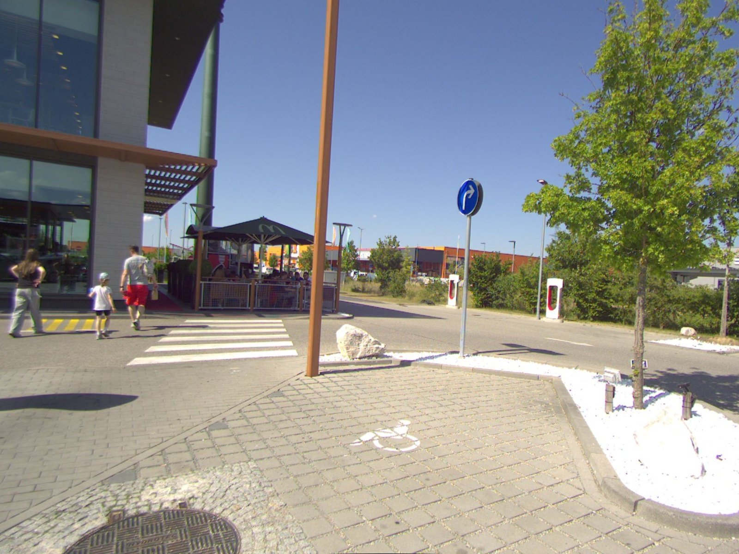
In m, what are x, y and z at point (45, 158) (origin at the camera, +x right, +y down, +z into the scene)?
(-8.17, -2.89, 11.86)

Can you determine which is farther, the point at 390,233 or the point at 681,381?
the point at 390,233

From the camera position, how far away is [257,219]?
1538cm

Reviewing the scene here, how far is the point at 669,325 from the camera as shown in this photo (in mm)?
17979

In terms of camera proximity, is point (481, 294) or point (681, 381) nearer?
point (681, 381)

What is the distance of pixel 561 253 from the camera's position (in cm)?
2621

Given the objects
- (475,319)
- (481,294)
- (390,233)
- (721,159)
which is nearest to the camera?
(721,159)

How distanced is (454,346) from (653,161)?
508cm

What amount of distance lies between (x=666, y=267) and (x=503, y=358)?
353 cm

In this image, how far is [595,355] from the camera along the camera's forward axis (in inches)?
345

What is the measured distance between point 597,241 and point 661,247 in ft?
2.10

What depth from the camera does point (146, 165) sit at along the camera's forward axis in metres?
13.3

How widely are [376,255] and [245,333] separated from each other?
36.2m

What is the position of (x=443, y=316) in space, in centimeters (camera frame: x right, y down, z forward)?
(272, 141, 1658)

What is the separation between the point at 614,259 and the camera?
5194mm

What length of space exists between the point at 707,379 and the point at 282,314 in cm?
1055

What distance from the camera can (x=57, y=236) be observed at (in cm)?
6287

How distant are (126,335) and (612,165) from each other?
8.59m

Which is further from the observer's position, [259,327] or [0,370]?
[259,327]

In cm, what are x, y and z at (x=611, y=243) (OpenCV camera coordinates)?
(282, -38, 520)

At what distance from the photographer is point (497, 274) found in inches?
1035

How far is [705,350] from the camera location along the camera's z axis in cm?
1140

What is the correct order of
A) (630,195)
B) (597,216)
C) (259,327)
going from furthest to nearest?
1. (259,327)
2. (597,216)
3. (630,195)
